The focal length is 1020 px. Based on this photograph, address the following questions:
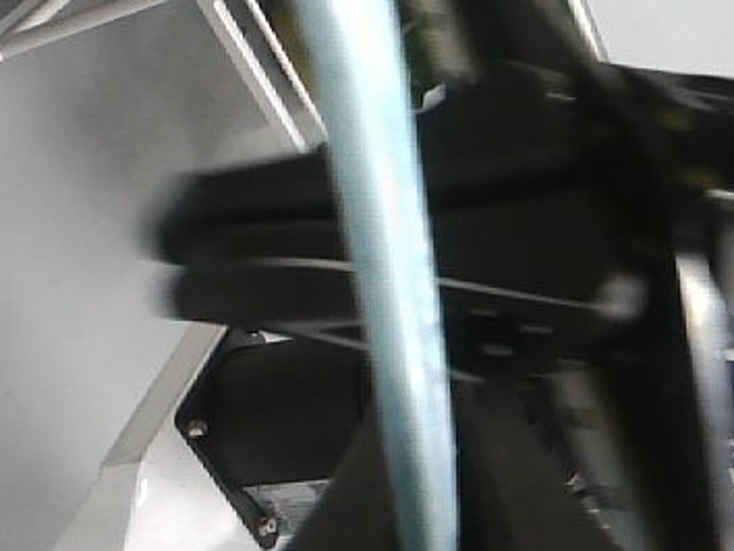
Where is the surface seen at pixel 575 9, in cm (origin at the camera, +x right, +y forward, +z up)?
(21.9, 104.5, 27.9)

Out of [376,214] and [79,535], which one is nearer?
[376,214]

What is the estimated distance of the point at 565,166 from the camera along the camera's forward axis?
0.191m

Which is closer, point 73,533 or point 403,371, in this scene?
point 403,371

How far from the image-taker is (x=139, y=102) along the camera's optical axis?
1650 millimetres

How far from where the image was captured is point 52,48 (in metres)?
1.499

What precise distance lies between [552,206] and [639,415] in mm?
45

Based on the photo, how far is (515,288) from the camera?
189 mm

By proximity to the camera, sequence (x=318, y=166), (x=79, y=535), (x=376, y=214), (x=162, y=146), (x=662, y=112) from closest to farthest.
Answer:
(x=376, y=214)
(x=318, y=166)
(x=662, y=112)
(x=79, y=535)
(x=162, y=146)

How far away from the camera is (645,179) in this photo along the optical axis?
196 mm

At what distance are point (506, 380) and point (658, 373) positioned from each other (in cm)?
3.1

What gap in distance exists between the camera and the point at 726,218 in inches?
8.13

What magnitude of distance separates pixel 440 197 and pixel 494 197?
0.010 meters

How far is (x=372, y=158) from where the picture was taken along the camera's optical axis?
0.264ft

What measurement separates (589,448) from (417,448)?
0.412ft

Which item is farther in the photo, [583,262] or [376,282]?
[583,262]

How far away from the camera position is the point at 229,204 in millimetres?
176

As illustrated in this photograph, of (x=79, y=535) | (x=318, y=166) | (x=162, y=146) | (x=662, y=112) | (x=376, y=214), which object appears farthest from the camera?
(x=162, y=146)

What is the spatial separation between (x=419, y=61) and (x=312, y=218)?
2.47 inches

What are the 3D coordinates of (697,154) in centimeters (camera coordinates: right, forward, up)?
(6.7, 20.3, 2.5)

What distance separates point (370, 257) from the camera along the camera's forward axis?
83 millimetres

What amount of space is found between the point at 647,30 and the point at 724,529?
0.923m

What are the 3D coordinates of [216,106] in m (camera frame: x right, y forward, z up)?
(-0.266, 1.829, 0.302)
